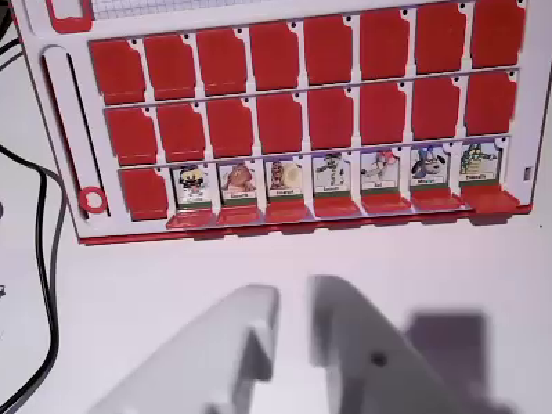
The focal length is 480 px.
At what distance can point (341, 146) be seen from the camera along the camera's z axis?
314mm

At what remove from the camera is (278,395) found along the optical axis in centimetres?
29.2

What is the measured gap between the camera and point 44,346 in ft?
1.02

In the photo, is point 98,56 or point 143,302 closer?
point 98,56

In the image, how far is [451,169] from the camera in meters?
0.32

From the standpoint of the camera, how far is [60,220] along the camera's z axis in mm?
346

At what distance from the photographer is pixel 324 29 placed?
0.28 metres

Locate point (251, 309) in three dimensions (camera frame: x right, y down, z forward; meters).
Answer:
(-0.005, 0.020, 0.090)

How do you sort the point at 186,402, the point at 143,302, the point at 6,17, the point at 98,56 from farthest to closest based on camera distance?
the point at 6,17 > the point at 143,302 > the point at 98,56 > the point at 186,402

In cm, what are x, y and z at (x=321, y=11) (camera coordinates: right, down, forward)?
(2.5, -11.0, 28.2)

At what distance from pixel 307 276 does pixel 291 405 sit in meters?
0.08

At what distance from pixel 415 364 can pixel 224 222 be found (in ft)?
0.84

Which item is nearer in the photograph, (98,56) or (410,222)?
(98,56)

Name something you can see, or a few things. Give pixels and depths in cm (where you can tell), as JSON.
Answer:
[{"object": "black cable", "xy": [44, 270]}, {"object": "red-and-white plastic game board", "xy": [306, 78], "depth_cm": 29.6}]

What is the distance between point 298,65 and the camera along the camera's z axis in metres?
0.29

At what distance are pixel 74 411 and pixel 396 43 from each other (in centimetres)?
30.0

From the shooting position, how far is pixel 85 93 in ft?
0.96

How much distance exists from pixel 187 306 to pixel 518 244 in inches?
8.90
